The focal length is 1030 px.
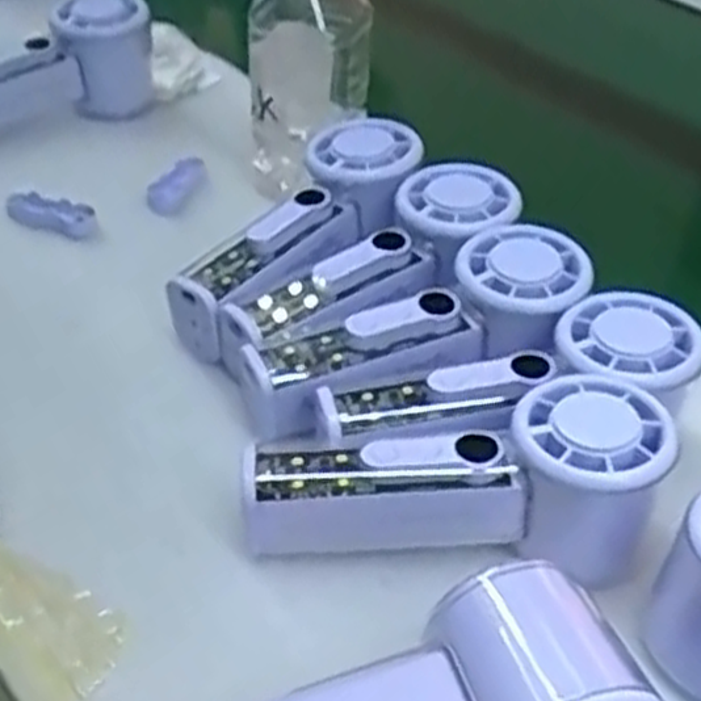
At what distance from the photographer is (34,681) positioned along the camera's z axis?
1.111 feet

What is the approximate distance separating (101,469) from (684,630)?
437 mm

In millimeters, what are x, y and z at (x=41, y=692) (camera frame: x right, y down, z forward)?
(-102, 112, 334)

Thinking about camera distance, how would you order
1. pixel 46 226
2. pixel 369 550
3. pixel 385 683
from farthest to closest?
1. pixel 46 226
2. pixel 369 550
3. pixel 385 683

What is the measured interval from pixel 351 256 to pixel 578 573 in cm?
17.4

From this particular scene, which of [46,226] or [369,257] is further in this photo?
[46,226]

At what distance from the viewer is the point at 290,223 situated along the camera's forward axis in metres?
0.488

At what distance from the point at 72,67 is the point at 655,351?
398 mm

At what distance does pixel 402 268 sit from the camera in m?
0.472

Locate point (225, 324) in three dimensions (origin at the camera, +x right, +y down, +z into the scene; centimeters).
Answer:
(-5.4, -1.1, 44.5)

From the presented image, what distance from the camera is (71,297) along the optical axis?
601 mm

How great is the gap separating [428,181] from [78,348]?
0.257 meters

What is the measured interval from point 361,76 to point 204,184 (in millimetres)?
113

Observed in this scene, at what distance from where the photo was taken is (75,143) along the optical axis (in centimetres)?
66.9

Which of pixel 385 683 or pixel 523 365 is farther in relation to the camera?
pixel 523 365

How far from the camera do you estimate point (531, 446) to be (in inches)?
14.15

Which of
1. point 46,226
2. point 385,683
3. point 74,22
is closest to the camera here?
point 385,683

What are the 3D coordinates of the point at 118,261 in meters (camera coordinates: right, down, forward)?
(-0.127, -0.048, 0.571)

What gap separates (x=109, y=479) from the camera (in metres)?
0.685

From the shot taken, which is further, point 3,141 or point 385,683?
point 3,141

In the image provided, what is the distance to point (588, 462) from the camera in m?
0.349

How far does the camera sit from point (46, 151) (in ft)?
2.161
